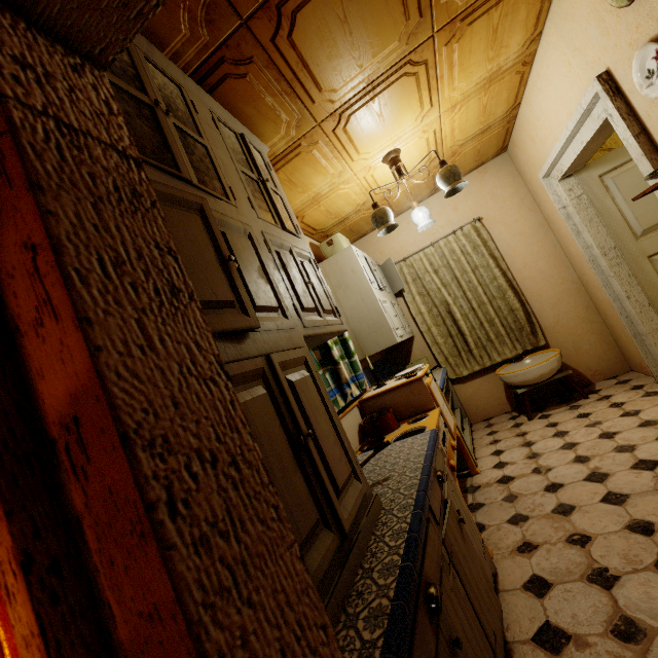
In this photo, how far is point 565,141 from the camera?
2613 mm

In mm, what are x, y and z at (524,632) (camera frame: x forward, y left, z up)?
(1425, -848, -1316)

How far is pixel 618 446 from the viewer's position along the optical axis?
2.42 meters

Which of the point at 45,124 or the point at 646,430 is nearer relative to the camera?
the point at 45,124

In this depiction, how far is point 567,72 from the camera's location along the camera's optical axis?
2299 millimetres

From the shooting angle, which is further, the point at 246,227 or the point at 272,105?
the point at 272,105

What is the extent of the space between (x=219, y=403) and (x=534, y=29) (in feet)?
10.6

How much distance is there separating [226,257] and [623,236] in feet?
11.8

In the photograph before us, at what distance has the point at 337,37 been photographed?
5.63 ft

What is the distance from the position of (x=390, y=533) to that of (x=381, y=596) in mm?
268

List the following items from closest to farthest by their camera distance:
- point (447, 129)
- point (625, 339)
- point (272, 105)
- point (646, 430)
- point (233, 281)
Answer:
point (233, 281) → point (272, 105) → point (646, 430) → point (447, 129) → point (625, 339)

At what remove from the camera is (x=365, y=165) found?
297cm

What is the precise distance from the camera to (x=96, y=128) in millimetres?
587

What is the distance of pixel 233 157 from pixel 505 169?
3774 millimetres

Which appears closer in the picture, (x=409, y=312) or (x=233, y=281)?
(x=233, y=281)

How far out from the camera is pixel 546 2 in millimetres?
2100

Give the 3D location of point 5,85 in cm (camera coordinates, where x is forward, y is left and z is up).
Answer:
(47, 46, 34)

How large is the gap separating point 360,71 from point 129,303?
2.18 m

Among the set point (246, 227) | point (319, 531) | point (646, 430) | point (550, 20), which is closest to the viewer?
point (319, 531)

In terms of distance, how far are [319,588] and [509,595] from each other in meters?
1.41

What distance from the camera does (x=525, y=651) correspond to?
1.35 m

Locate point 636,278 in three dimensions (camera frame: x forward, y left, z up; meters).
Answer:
(2.95, -2.76, 0.46)

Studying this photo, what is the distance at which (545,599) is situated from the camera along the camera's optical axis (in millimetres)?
1527
